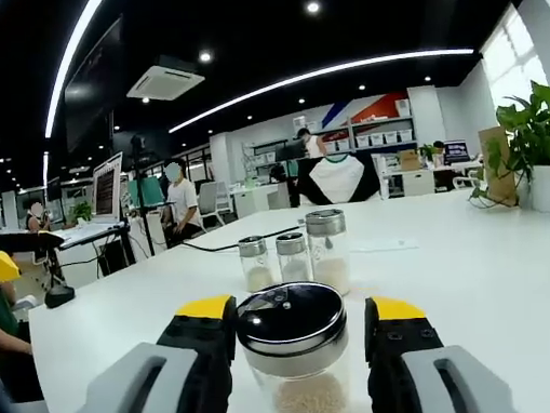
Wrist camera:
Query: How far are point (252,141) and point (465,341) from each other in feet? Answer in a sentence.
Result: They're about 18.6 feet apart.
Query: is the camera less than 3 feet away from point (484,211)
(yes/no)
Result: yes
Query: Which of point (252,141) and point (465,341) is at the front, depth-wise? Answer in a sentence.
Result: Point (465,341) is in front.
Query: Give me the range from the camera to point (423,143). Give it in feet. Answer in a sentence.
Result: The depth is 12.7 feet.
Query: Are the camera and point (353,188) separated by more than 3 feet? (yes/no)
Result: yes
